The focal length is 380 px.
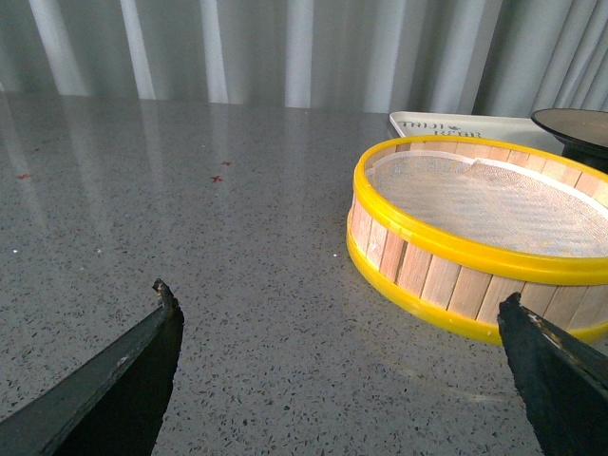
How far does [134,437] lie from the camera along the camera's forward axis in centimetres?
7.7

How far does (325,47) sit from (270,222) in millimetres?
453

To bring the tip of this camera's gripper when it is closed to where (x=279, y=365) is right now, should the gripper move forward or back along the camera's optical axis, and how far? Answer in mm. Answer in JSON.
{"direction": "forward", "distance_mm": 117}

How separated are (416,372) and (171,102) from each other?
26.50 inches

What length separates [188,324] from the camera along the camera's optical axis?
243 mm

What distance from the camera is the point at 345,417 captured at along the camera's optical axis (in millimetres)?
193

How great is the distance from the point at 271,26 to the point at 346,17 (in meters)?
0.132

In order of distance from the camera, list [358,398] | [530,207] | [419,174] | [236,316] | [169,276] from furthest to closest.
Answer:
1. [419,174]
2. [530,207]
3. [169,276]
4. [236,316]
5. [358,398]

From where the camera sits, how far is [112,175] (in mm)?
425

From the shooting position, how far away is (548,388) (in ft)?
0.268

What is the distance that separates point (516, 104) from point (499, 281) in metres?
0.626

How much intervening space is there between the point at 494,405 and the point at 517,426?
14 millimetres

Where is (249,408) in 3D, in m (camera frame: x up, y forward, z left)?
(-0.090, 0.195, 0.028)

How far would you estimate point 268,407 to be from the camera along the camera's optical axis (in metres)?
0.196

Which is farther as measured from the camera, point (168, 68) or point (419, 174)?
point (168, 68)

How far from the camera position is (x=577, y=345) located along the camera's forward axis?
0.079 meters

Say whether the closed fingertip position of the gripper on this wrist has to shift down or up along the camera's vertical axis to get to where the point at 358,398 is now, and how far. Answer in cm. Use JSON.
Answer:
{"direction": "down", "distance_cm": 6.7}

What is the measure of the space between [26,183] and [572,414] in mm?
485

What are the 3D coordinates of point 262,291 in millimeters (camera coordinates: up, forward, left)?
(-41, 272, 30)

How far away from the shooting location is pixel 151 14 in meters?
0.637

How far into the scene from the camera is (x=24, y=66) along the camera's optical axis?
2.307 ft

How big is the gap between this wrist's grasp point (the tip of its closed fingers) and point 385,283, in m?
0.172

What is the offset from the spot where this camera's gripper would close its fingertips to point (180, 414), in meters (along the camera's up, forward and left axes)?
(-0.070, 0.088, 0.071)

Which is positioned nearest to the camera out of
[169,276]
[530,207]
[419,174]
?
[169,276]

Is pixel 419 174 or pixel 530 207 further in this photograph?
pixel 419 174

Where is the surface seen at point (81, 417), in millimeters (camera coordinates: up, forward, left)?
(-30, 61, 36)

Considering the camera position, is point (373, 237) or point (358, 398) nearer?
point (358, 398)
